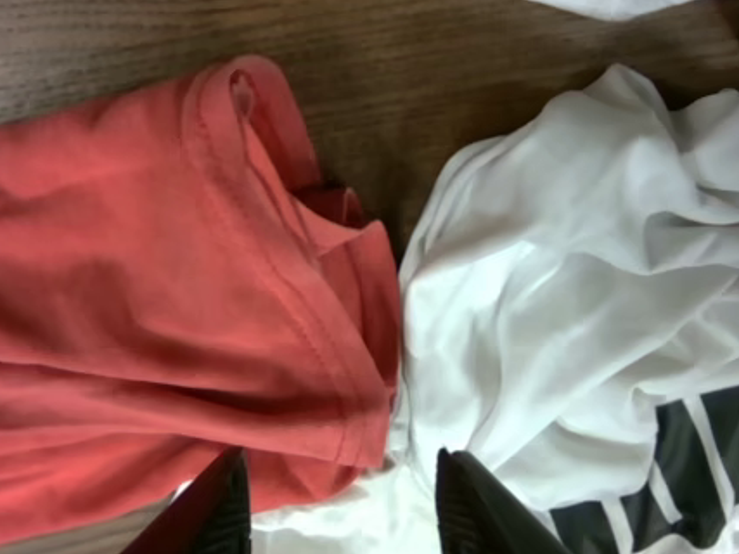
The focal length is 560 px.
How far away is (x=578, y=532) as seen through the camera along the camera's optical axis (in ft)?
0.771

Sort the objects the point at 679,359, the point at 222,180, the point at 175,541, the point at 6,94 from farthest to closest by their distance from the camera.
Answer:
1. the point at 679,359
2. the point at 6,94
3. the point at 222,180
4. the point at 175,541

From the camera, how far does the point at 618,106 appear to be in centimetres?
15.2

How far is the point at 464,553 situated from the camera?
7.7 cm

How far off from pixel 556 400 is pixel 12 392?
175mm

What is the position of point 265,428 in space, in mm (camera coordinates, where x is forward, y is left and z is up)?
(173, 32, -47)

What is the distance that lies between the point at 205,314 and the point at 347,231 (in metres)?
0.049

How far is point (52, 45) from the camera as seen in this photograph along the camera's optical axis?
14.9 centimetres

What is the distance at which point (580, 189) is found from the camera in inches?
5.43

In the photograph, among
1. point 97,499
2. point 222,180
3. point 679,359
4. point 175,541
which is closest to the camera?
point 175,541

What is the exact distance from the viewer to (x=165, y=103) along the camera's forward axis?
0.422 ft

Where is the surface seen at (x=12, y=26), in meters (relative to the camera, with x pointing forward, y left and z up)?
(0.146, 0.096, 0.067)

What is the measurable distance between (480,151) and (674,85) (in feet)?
0.214

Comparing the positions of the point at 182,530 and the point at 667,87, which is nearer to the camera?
the point at 182,530

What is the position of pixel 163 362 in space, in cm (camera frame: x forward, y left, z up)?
(16.7, 6.2, -2.6)

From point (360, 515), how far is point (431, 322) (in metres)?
0.102

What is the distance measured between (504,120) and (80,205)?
0.126 metres

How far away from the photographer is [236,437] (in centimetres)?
17.4

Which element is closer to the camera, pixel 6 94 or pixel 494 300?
pixel 6 94

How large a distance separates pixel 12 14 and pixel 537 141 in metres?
0.141

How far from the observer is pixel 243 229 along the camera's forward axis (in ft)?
0.448

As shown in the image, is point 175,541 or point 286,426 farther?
point 286,426

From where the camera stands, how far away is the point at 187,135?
12.5 centimetres
